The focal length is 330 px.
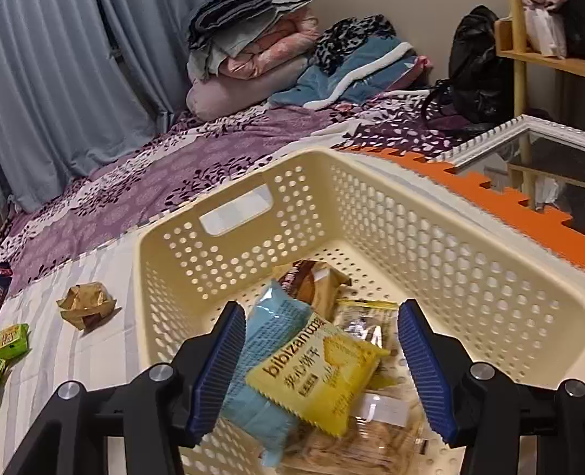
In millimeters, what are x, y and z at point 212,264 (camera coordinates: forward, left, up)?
(314, 77, -26)

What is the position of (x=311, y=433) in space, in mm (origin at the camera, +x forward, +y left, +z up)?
(162, -8, -109)

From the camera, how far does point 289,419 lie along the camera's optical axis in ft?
0.511

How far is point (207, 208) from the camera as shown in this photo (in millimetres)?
292

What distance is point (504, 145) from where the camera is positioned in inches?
17.38

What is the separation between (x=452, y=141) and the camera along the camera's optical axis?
0.677 meters

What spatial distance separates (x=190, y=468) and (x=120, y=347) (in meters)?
0.250

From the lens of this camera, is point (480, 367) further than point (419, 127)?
No

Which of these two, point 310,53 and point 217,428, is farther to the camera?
point 310,53

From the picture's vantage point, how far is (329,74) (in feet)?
3.778

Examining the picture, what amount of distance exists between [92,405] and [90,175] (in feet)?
5.369

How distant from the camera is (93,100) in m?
1.267

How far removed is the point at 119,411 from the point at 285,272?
0.707 ft

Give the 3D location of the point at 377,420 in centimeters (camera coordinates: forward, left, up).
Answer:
(15.3, -4.2, -9.7)

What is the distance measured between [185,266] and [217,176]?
0.610 metres

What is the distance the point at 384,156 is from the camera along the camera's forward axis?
0.487 m

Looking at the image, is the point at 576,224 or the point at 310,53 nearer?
the point at 576,224

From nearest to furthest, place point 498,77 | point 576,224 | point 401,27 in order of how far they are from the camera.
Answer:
point 576,224, point 498,77, point 401,27

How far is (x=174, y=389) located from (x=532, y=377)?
7.34 inches

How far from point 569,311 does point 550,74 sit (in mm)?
876

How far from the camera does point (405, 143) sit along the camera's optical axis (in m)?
0.723

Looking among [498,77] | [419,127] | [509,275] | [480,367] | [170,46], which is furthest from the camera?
[170,46]

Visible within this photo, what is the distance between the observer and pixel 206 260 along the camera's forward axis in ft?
1.017
